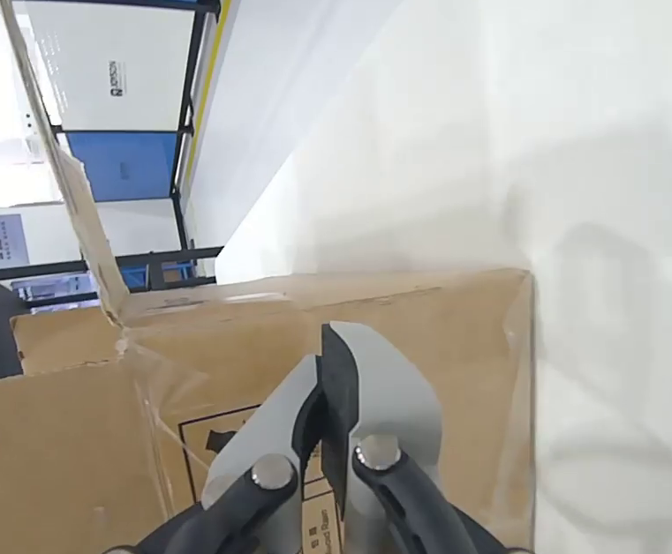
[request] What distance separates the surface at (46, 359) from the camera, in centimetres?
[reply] Roughly 42.7 cm
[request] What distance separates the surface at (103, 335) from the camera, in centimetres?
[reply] Roughly 42.9 cm
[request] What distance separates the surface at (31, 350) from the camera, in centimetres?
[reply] Roughly 42.4 cm
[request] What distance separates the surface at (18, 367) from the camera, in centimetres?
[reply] Roughly 89.5 cm
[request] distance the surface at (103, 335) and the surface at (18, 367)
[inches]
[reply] Roughly 26.0 in
